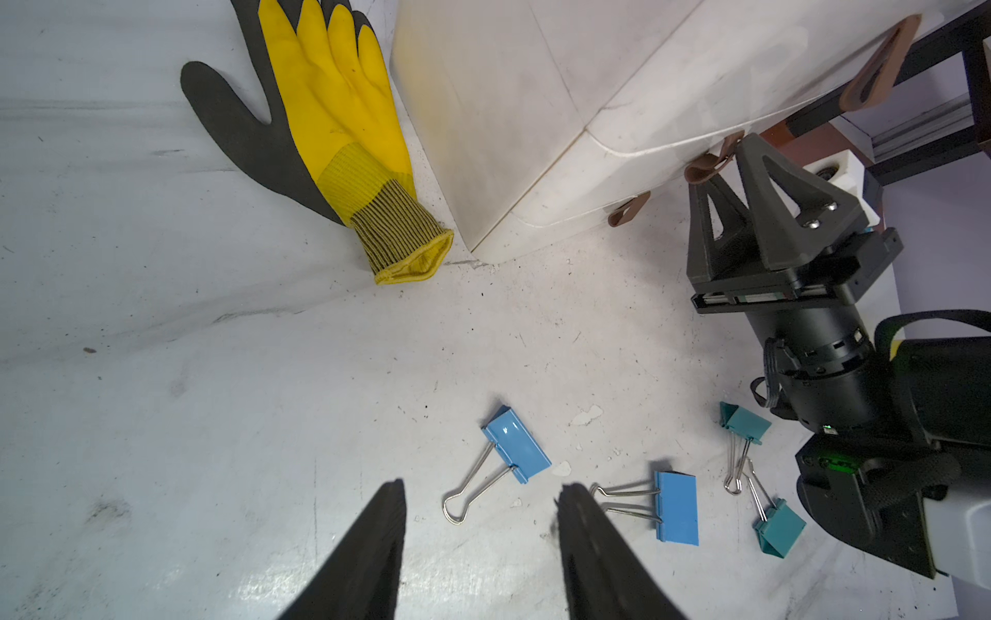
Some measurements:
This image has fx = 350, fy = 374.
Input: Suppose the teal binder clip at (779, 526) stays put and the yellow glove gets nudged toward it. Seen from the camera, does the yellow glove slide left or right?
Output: right
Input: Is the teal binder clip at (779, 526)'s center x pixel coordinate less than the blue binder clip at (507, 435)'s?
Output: no
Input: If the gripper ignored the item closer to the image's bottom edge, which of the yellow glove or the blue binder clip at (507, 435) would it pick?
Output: the yellow glove
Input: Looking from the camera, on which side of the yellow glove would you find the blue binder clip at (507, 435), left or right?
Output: right
